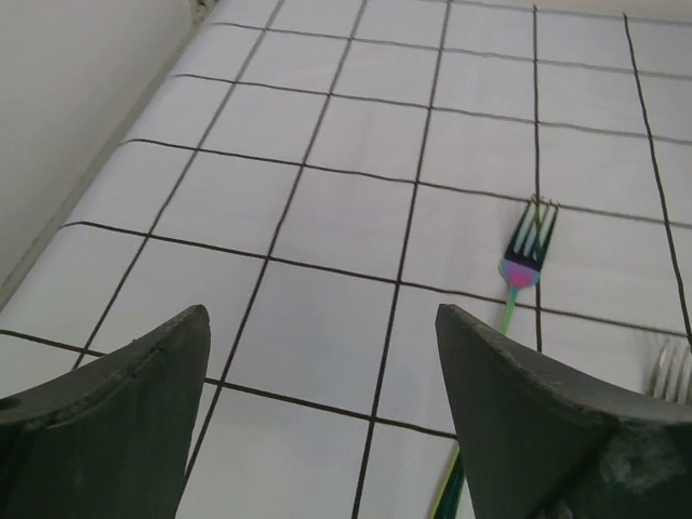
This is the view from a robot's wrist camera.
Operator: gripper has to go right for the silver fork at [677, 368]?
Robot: Yes
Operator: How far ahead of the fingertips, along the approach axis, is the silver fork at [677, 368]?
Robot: 1.2 inches
